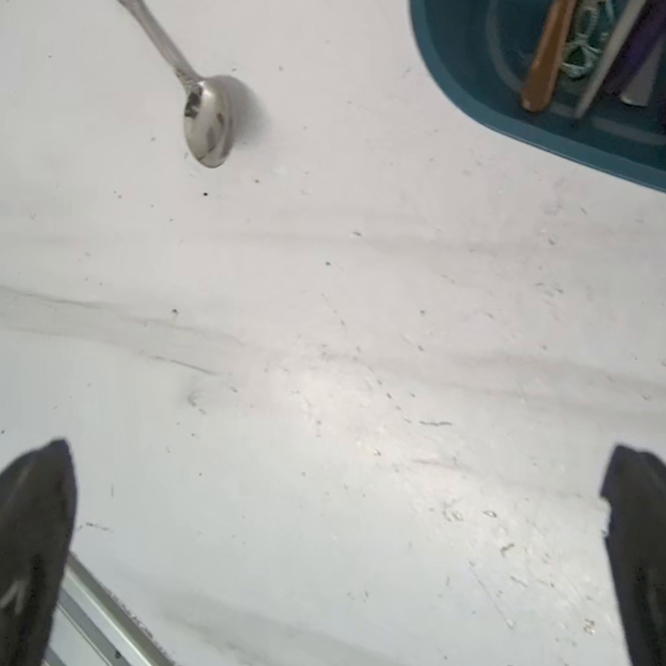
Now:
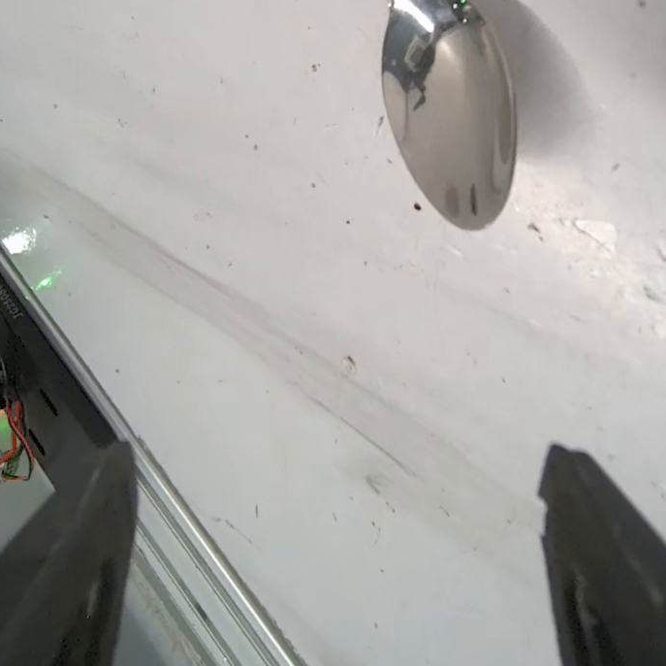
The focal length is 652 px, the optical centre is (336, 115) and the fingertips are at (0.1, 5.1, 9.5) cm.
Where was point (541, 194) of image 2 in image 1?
[255, 163]
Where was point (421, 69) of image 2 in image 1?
[196, 106]
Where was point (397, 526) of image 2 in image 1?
[208, 425]
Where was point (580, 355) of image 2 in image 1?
[285, 238]
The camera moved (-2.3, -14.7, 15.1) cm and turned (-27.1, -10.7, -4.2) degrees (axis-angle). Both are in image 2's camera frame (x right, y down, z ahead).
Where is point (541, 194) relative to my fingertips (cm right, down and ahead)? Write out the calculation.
Match in image 1: (255, 163)
Lens distortion: small
Without the rotation = (255, 163) rotated by (27.1, 10.7, 4.2) degrees = (386, -162)
Parallax in y = -162 − 194 = -356 px
Pixels from centre = -162 − 115 = -277 px
Depth = (focal length × move down − pixels from centre × move ahead) ÷ parallax = (652 × (-14.7) − (-277) × 15.1) ÷ (-356) = (-9584.4 − (-4182.7)) ÷ (-356) = -5401.7 ÷ (-356) = 15.2 cm
Right of the camera = (x − centre x) × depth ÷ focal length = (541 − 336) × 15.2 ÷ 652 = 4.8 cm
Down from the camera = (y − centre y) × depth ÷ focal length = (194 − 115) × 15.2 ÷ 652 = 1.8 cm
Offset = (right, down, depth) − fingertips = (4.8, 1.8, 15.2) − (0.1, 5.1, 9.5) = (4.7, -3.3, 5.7) cm
Would closing now pinch that exact spot? no
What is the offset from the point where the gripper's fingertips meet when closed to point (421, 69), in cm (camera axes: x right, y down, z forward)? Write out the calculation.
Match in image 1: (196, 106)
Lens distortion: small
Without the rotation = (196, 106) rotated by (27.1, 10.7, 4.2) degrees = (325, -234)
Parallax in y = -234 − 69 = -303 px
Pixels from centre = -234 − 115 = -349 px
Depth = (focal length × move down − pixels from centre × move ahead) ÷ parallax = (652 × (-14.7) − (-349) × 15.1) ÷ (-303) = (-9584.4 − (-5269.9)) ÷ (-303) = -4314.5 ÷ (-303) = 14.2 cm
Right of the camera = (x − centre x) × depth ÷ focal length = (421 − 336) × 14.2 ÷ 652 = 1.9 cm
Down from the camera = (y − centre y) × depth ÷ focal length = (69 − 115) × 14.2 ÷ 652 = -1.0 cm
Offset = (right, down, depth) − fingertips = (1.9, -1.0, 14.2) − (0.1, 5.1, 9.5) = (1.8, -6.1, 4.7) cm
Would closing now pinch that exact spot? no
